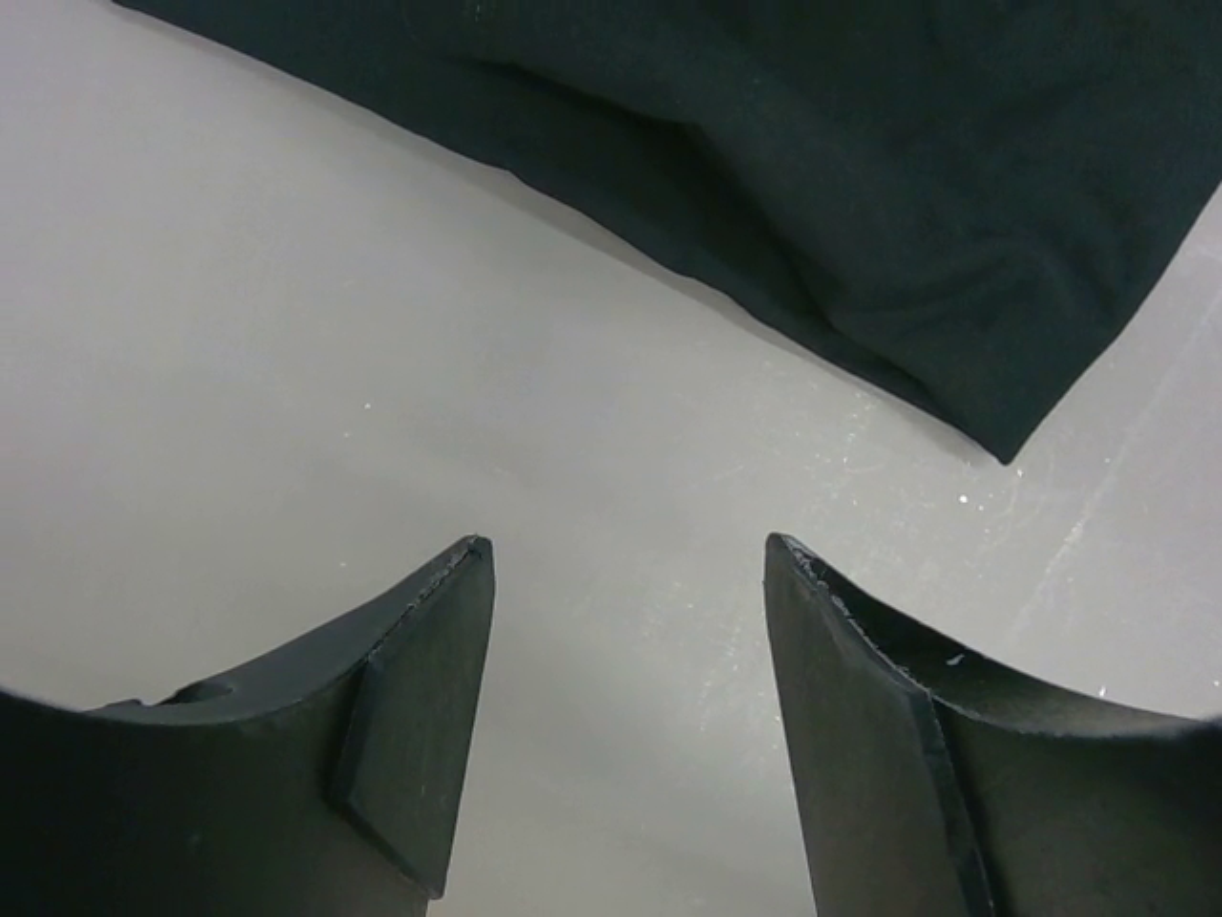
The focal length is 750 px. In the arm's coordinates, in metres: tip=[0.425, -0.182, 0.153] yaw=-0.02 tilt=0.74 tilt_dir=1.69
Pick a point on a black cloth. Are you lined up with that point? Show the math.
Black cloth: at (944, 190)
Spot straight below the gripper: (673, 463)
Error right in the image ≈ 0.089 m
Error up in the image ≈ 0.093 m
Image right, in the arm's axes = (cos(yaw), sin(yaw)) = (cos(-0.02), sin(-0.02)) = (1.000, -0.020)
Image up, in the arm's axes = (-sin(yaw), cos(yaw)) = (0.020, 1.000)
Move = error right · image right + error up · image up = 0.089 · (1.000, -0.020) + 0.093 · (0.020, 1.000) = (0.091, 0.091) m
New position = tip + move = (0.425, -0.182) + (0.091, 0.091) = (0.516, -0.091) m
Length of the move = √(0.091² + 0.091²) = 0.129 m
Lined up (within 0.02 m)? 0.129 ≥ 0.02, so no
